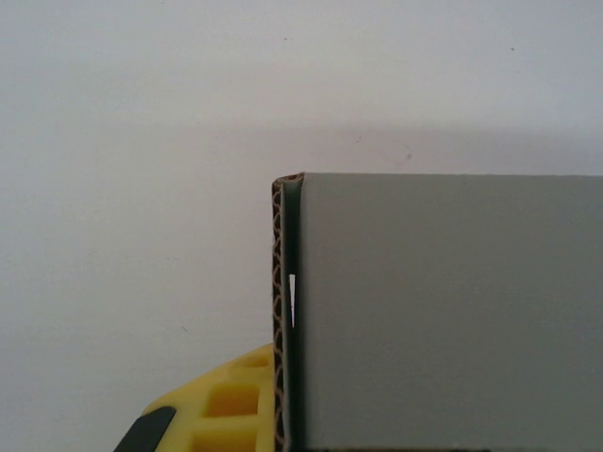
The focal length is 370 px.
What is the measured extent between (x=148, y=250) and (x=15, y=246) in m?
0.076

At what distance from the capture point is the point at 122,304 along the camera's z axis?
208 millimetres

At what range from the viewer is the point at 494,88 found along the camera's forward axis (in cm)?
30.5

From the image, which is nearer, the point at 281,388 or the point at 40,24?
the point at 281,388

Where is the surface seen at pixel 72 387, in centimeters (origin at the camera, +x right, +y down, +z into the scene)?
(-11.7, 8.3, 18.8)

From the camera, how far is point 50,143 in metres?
0.245

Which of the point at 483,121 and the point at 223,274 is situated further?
the point at 483,121

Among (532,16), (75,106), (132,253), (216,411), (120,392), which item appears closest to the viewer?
(216,411)

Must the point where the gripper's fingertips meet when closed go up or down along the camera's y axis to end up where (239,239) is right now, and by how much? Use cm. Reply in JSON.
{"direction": "up", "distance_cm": 2.6}

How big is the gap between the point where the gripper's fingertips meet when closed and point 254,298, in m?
0.126

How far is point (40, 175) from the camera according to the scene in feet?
0.770

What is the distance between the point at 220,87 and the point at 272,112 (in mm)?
45

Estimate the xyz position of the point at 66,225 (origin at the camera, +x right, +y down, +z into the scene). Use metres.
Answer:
(-0.141, 0.000, 0.223)

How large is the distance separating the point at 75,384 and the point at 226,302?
0.283ft

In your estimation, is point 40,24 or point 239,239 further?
point 40,24

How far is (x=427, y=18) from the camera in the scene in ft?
1.093

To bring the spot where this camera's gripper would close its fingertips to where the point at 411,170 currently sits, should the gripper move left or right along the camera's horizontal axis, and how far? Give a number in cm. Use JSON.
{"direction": "right", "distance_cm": 7.9}

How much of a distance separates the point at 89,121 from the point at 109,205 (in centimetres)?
7.0

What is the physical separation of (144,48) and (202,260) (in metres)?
0.183

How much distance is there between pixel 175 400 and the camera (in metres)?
0.065

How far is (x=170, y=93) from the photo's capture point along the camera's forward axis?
271mm

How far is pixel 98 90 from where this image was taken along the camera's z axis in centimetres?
26.6

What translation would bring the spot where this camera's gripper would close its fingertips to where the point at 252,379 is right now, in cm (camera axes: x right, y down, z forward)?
(-1.1, -0.4, -2.1)

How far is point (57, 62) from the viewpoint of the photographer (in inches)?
10.75

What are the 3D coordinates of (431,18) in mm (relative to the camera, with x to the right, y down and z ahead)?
(121, -189, 334)

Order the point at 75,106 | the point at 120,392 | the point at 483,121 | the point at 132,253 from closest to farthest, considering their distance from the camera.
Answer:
the point at 120,392 → the point at 132,253 → the point at 75,106 → the point at 483,121

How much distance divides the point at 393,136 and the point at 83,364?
246 millimetres
